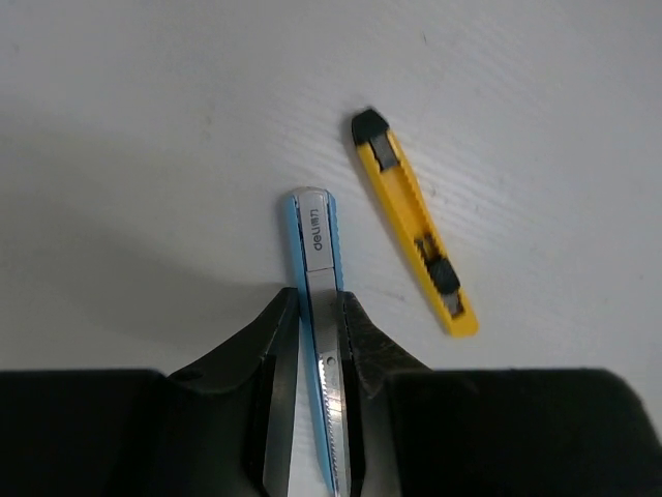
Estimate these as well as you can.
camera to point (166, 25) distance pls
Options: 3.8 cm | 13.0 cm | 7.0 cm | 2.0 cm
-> 13.0 cm
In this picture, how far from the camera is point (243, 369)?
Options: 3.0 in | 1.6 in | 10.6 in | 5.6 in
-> 3.0 in
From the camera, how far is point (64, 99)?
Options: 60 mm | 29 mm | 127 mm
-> 127 mm
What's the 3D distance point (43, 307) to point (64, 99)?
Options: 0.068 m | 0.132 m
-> 0.068 m
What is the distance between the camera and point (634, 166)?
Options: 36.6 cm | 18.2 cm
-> 18.2 cm
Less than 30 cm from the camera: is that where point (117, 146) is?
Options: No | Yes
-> Yes
